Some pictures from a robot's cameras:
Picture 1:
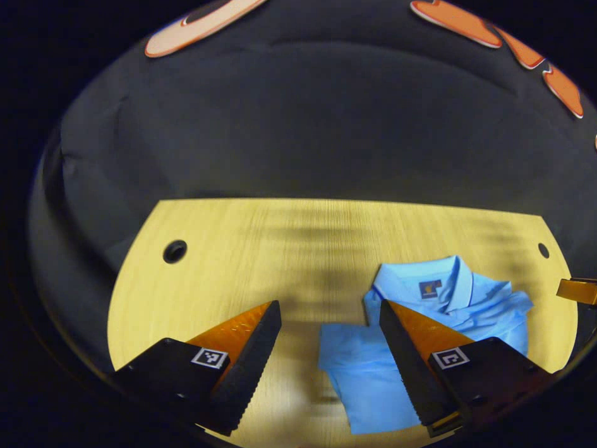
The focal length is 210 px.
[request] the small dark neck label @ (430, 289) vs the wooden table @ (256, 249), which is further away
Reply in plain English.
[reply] That's the wooden table.
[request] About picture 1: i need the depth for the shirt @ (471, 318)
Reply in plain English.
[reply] Looks like 0.180 m.
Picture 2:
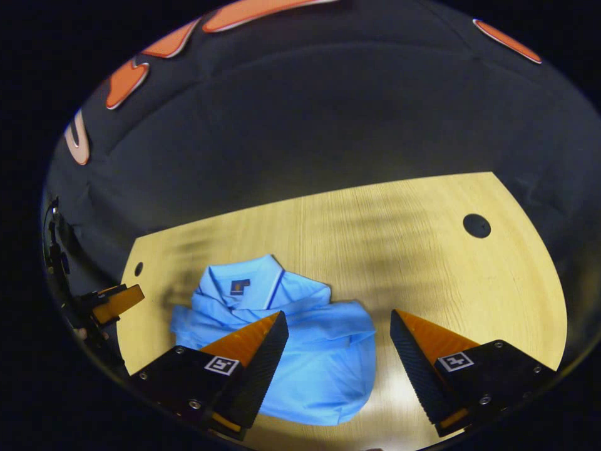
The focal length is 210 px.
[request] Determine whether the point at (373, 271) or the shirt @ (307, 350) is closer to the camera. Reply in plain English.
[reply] The shirt @ (307, 350) is the nearer one.
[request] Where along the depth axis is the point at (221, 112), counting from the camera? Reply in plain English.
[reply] It's about 0.212 m away.
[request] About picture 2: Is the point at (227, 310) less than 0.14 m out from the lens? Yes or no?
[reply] No.
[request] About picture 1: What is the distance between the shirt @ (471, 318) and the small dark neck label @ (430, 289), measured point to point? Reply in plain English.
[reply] 0.092 m
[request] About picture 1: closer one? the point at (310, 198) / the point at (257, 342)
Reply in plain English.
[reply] The point at (257, 342) sits closer.
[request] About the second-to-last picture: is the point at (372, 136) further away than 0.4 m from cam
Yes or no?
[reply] No.
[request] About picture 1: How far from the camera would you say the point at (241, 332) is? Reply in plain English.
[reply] Roughly 0.099 m from the viewpoint.
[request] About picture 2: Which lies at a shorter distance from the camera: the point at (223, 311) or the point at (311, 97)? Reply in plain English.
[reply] The nearer one is the point at (311, 97).
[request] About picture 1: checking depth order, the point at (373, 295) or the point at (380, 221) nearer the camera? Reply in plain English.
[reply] Should be the point at (373, 295).
